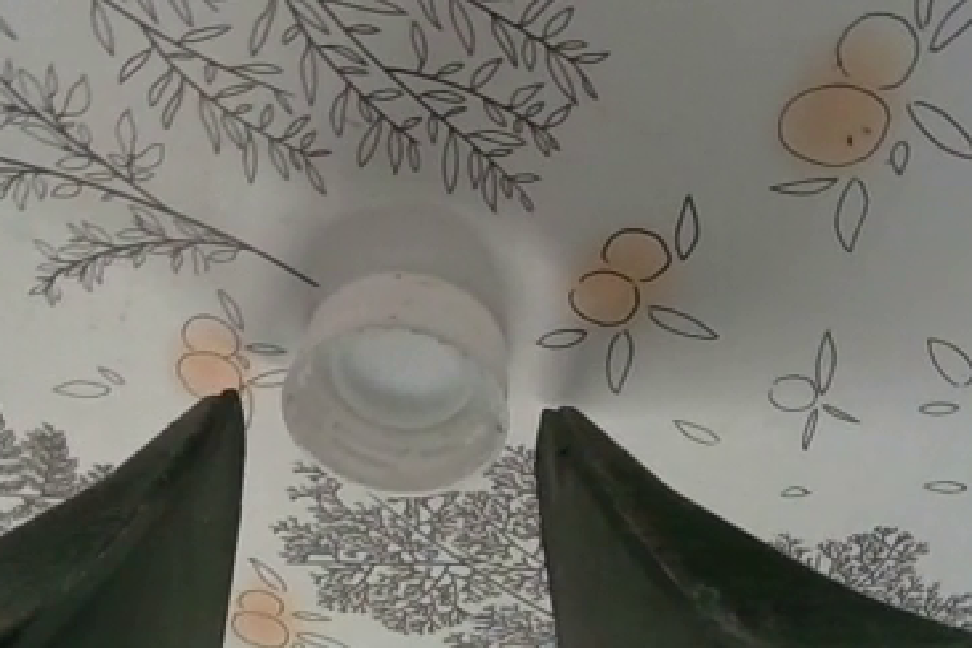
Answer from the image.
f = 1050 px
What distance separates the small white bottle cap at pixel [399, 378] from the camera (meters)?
0.155
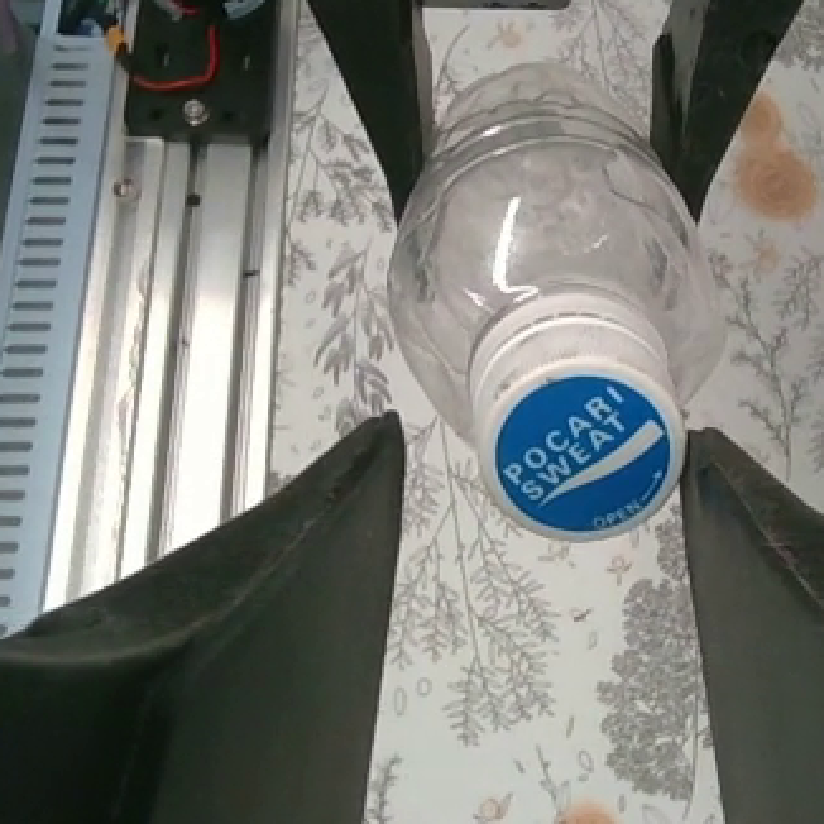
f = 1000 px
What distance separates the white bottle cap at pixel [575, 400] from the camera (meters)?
0.135
